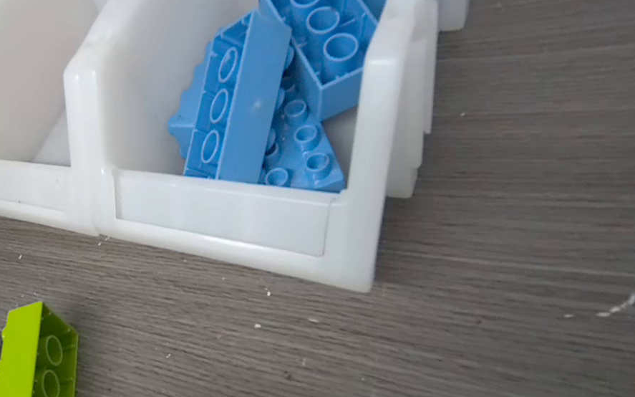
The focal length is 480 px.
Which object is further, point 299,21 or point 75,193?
point 299,21

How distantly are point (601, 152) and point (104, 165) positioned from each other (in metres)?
0.18

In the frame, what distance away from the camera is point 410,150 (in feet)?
0.60

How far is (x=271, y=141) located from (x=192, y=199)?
0.04 m

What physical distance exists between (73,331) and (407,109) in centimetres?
15.9

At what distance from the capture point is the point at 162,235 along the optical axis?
0.19m

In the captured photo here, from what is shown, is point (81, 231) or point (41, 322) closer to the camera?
point (41, 322)

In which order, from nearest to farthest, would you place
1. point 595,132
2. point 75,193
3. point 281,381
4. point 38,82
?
1. point 281,381
2. point 75,193
3. point 595,132
4. point 38,82

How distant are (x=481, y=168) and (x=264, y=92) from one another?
8.8cm

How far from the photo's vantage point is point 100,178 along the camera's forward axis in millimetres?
195

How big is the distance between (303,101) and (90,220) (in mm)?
105

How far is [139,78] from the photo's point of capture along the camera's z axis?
0.21m

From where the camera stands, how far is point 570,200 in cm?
21.0

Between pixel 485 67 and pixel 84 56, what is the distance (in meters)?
0.17

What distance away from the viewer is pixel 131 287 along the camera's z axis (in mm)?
217

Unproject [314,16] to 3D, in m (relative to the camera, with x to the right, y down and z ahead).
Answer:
(-0.005, -0.070, 0.230)

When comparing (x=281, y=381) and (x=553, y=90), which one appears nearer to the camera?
(x=281, y=381)

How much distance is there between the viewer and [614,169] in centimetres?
21.5

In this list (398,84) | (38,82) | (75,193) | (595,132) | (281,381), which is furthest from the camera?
(38,82)

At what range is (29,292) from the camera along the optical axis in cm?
22.6

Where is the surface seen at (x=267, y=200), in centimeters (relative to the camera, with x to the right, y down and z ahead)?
(-1.8, 0.1, 17.7)

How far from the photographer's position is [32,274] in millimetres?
234

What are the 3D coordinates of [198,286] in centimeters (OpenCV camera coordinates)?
(-5.2, 3.6, 21.1)
